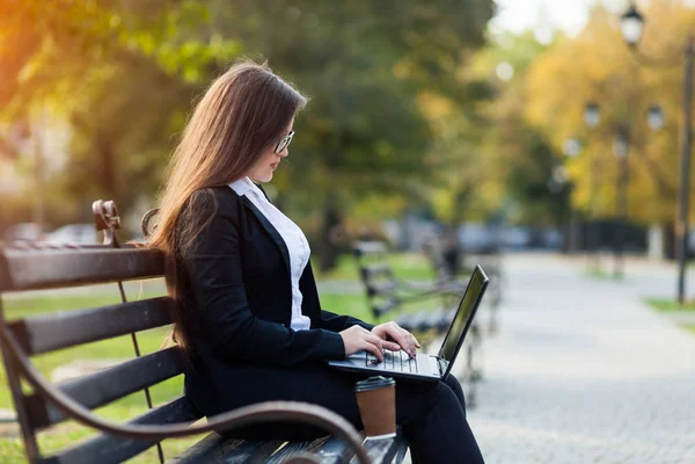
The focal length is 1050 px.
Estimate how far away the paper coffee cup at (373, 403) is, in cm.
319.5
